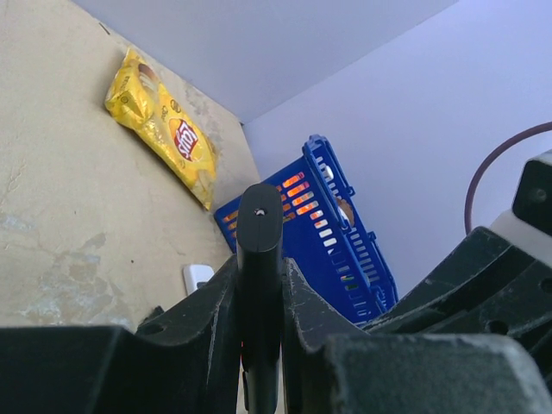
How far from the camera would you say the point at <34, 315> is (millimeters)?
Approximately 268 mm.
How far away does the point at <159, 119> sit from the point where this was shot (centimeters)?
Approximately 50 cm.
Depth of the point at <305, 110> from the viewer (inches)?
Approximately 36 in.
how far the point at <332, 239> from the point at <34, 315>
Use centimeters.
Approximately 38 cm.
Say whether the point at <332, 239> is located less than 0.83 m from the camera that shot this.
Yes.
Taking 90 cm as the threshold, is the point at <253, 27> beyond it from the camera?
No.
